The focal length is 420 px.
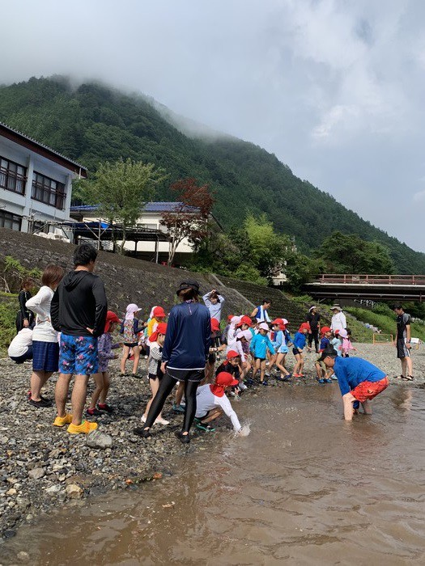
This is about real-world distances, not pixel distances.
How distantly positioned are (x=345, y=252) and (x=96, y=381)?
58.4 metres

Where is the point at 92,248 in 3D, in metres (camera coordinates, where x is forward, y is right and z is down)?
(4.54, -1.30, -0.37)

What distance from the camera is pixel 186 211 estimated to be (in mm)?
30109

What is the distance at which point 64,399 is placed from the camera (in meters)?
4.54

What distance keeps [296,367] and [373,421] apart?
4.38 metres

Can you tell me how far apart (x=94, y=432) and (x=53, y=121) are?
75743 mm

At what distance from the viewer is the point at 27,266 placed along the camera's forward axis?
14586 mm

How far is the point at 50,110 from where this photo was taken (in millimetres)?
77062

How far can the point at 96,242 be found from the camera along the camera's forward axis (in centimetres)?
3166

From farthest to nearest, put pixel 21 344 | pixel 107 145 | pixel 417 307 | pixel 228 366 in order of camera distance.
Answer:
pixel 107 145 → pixel 417 307 → pixel 228 366 → pixel 21 344

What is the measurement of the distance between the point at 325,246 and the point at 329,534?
60517mm

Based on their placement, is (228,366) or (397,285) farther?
(397,285)

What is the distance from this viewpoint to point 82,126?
72.9 m

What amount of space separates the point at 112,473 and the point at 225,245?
1174 inches

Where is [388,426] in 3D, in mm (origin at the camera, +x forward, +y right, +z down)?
(6332, 2656, 2173)

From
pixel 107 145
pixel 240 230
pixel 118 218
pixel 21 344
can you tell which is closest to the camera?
pixel 21 344

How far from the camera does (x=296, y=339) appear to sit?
421 inches

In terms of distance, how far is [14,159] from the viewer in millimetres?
24391

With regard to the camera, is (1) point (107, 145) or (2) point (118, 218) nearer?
(2) point (118, 218)

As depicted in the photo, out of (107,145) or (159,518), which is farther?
(107,145)

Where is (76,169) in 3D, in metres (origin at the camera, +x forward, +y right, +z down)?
(28.53, -9.27, -7.75)

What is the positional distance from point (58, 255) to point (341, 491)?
15.0 m

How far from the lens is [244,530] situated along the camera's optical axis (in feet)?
9.95
